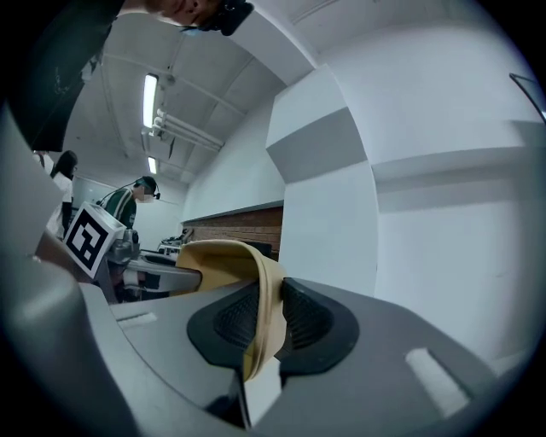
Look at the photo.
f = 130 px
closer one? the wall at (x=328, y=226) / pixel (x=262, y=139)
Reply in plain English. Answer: The nearer one is the wall at (x=328, y=226).
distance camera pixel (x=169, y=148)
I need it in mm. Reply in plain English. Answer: Pixel (x=169, y=148) sits about 2562mm away.
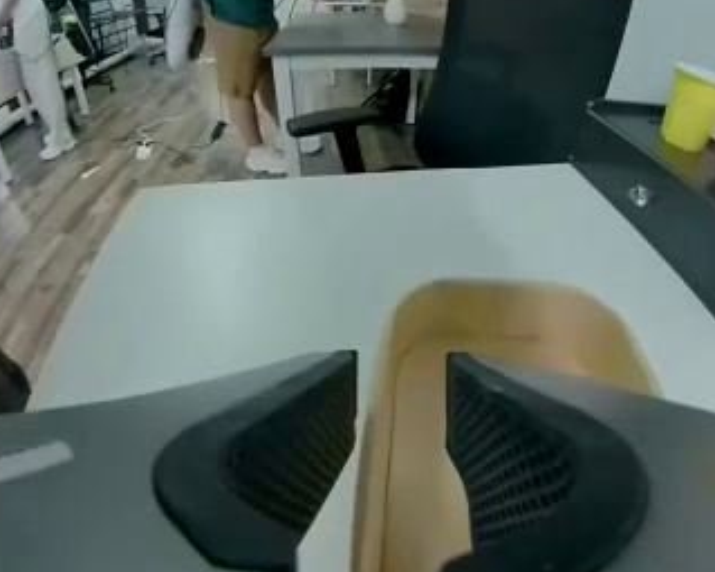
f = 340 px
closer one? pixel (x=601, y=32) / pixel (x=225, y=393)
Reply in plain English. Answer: The nearer one is pixel (x=225, y=393).
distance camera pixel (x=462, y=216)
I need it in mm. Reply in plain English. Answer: Pixel (x=462, y=216) sits about 274mm away.
